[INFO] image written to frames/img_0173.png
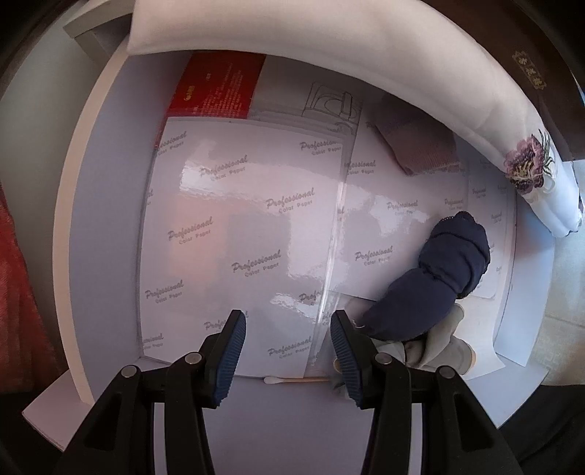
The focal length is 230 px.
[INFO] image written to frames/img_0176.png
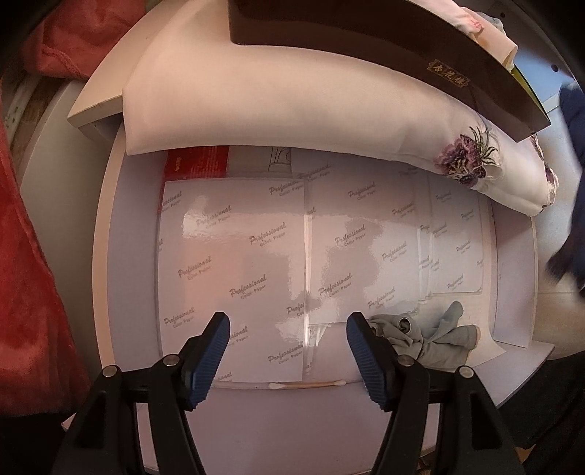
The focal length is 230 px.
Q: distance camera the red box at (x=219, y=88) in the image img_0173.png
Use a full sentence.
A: The camera depth at the red box at (x=219, y=88) in the image img_0173.png is 19.1 cm.
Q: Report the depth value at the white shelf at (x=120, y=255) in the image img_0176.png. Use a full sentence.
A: The camera is separated from the white shelf at (x=120, y=255) in the image img_0176.png by 13.7 cm.
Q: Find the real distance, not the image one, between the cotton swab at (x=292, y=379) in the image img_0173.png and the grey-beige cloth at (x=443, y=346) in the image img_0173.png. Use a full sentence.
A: Measured point to point, the cotton swab at (x=292, y=379) in the image img_0173.png and the grey-beige cloth at (x=443, y=346) in the image img_0173.png are 18.7 cm apart.
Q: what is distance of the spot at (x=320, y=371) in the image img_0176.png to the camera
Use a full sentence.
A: The spot at (x=320, y=371) in the image img_0176.png is at a depth of 21.1 cm.
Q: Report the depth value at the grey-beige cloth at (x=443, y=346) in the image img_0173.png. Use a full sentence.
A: From the lens, the grey-beige cloth at (x=443, y=346) in the image img_0173.png is about 20.5 cm away.
